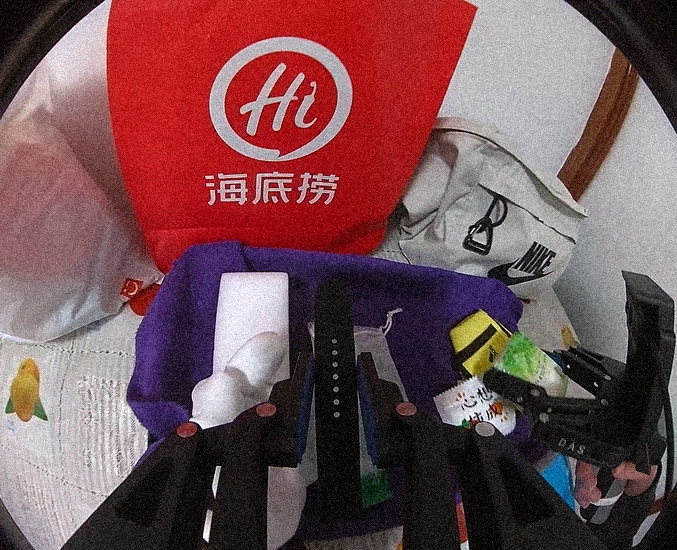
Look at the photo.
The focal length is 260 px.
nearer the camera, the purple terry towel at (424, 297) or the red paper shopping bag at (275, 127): the red paper shopping bag
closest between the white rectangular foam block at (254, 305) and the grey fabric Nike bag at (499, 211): the white rectangular foam block
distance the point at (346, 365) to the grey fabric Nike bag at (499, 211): 219 mm
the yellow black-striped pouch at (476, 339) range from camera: 218 mm
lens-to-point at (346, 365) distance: 123 mm
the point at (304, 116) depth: 130 mm
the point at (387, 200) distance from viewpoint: 207 mm
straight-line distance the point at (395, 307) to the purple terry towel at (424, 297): 34 mm
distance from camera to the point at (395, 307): 244 mm
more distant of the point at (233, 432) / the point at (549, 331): the point at (549, 331)
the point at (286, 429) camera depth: 72 mm
